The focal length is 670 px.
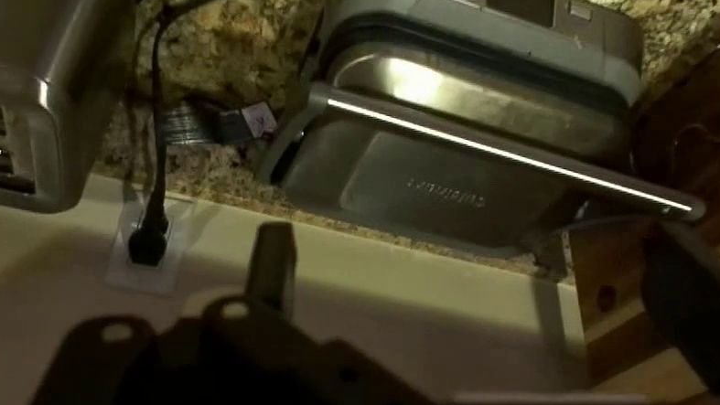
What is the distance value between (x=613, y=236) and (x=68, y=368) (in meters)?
0.710

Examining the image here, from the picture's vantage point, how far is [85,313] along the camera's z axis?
63.7 centimetres

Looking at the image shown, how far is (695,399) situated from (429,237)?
0.282 m

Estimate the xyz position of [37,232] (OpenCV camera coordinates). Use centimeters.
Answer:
(-32.1, 3.0, 66.4)

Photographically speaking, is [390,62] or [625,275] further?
[625,275]

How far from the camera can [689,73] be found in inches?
27.16

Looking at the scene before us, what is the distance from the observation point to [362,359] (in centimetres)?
9.6

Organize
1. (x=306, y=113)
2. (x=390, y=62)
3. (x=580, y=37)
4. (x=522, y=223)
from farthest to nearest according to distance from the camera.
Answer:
1. (x=522, y=223)
2. (x=580, y=37)
3. (x=390, y=62)
4. (x=306, y=113)

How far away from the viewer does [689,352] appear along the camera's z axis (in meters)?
0.143

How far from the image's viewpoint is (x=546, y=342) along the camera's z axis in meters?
0.808

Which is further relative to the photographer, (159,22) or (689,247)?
(159,22)

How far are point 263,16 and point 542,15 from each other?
0.264 metres

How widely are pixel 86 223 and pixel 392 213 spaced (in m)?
0.315

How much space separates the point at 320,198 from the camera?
660 mm

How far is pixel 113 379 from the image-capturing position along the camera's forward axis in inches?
3.79

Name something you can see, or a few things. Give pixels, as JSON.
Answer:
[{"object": "closed grill", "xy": [472, 113]}]

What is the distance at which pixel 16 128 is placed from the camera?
0.514 m

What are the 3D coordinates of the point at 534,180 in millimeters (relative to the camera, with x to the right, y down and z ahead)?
(154, -20, 596)
